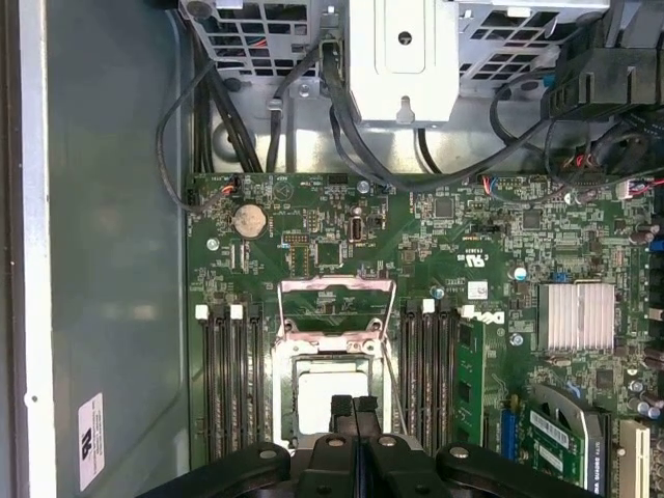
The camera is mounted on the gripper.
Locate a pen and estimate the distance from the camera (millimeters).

I can't spot any pen.

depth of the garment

No garment in view, so I can't say.

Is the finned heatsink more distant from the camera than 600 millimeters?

No.

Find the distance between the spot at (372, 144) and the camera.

I'd estimate 274 millimeters.

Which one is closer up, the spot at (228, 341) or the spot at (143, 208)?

It looks like the spot at (143, 208) is nearer.

